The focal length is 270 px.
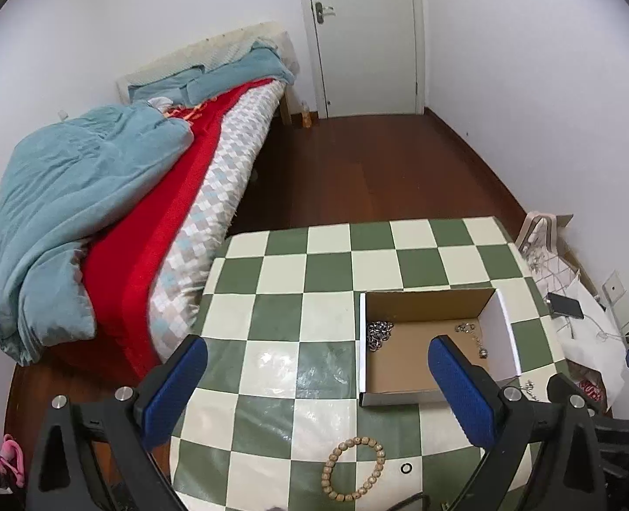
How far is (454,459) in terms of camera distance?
0.21 meters

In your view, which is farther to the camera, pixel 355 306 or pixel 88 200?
pixel 88 200

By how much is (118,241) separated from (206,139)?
48.5 cm

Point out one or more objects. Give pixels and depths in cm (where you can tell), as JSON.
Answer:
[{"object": "green-and-cream checkered table", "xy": [279, 311], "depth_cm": 39.1}, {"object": "wooden bead bracelet", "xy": [354, 469]}, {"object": "ring", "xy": [406, 469]}, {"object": "bed", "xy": [148, 206], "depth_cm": 55.9}, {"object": "shallow cardboard box", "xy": [406, 368], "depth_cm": 30.6}, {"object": "thin pendant necklace", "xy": [482, 353]}]

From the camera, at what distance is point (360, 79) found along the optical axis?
1831 mm

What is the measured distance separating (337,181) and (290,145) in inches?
24.72

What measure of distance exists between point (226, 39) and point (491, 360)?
2342 millimetres

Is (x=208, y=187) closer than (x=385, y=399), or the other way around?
(x=385, y=399)

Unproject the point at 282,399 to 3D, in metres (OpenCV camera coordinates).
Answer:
(-0.041, 0.180, 0.301)

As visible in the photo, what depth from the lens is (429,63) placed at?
1617 mm

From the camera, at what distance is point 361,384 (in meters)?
0.24

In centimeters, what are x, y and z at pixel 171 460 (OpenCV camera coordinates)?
(-19.1, 27.2, 24.0)

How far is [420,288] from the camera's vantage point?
1.261 ft

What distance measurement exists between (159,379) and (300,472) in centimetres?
26.5

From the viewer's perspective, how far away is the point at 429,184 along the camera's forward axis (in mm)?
1305

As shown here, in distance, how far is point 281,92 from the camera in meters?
1.47

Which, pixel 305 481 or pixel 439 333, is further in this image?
pixel 439 333

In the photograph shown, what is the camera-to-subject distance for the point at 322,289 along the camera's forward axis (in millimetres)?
409
